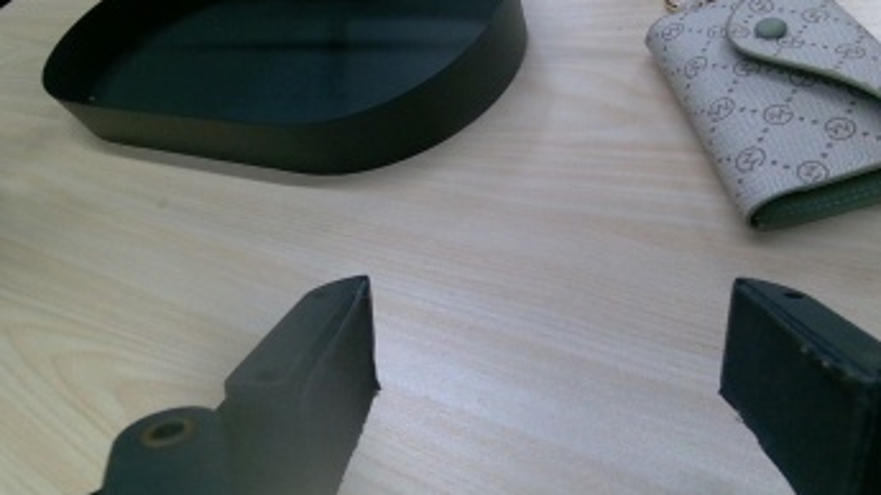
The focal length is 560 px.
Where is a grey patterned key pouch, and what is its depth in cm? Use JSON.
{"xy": [828, 133], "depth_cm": 16.6}
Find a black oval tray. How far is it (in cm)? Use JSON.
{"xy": [315, 72], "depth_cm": 29.4}
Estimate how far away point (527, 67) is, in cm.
25.5
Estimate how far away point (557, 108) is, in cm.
23.4
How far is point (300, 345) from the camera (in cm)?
7.7
